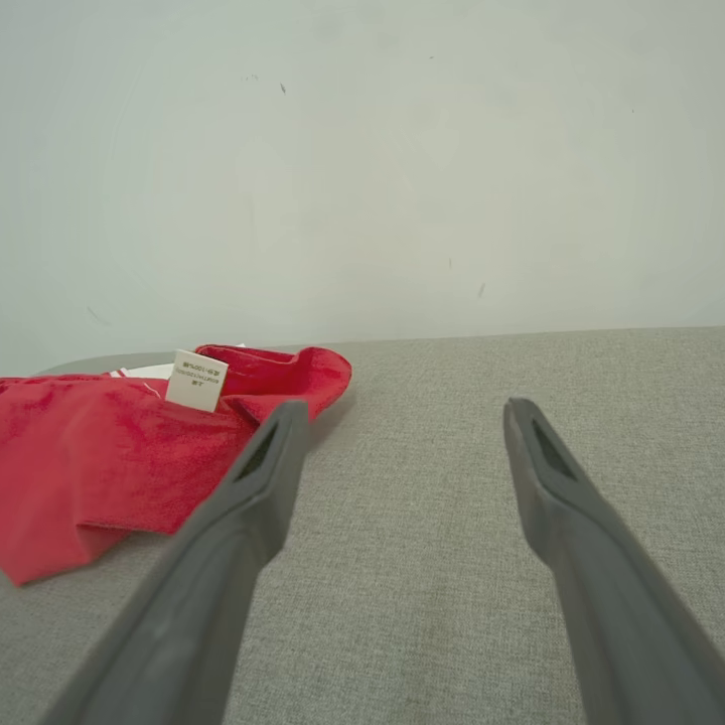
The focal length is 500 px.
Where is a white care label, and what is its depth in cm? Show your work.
Position in the image: (199, 374)
Opposite edges: (170, 374), (220, 387)
Apparent size = √((220 - 170)² + (387 - 374)²) = 52 px
Physical size ≈ 2.7 cm
Distance from the camera = focal length × physical size / apparent size = 500 × 2.7 / 52 = 26.0 cm
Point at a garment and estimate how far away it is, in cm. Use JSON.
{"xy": [55, 461], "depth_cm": 28.1}
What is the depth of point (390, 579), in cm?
21.9
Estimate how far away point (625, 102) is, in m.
0.451
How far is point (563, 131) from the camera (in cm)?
47.4
